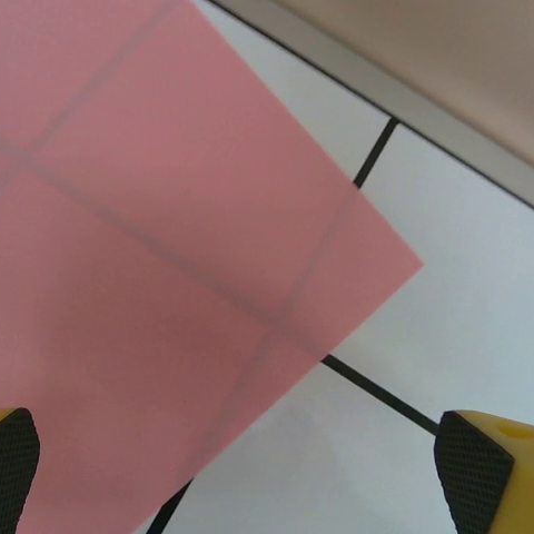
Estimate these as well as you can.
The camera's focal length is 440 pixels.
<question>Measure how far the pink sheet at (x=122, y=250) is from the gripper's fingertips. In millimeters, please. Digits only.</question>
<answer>70</answer>
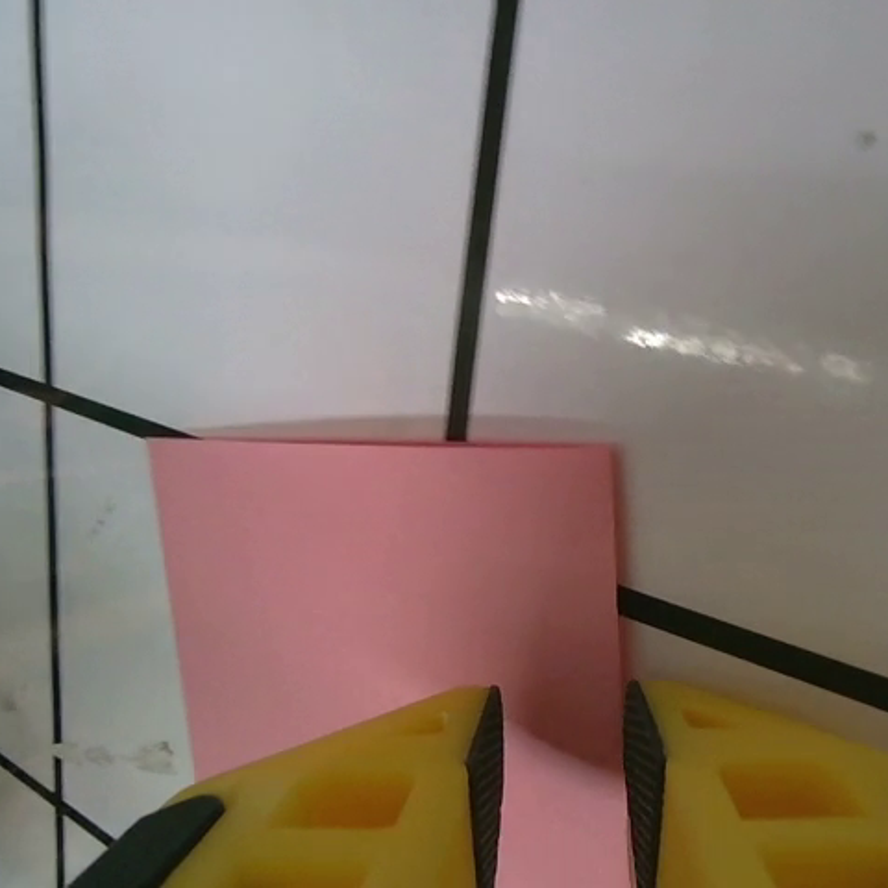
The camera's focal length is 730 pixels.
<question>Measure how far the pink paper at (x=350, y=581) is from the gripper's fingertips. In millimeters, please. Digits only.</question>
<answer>43</answer>
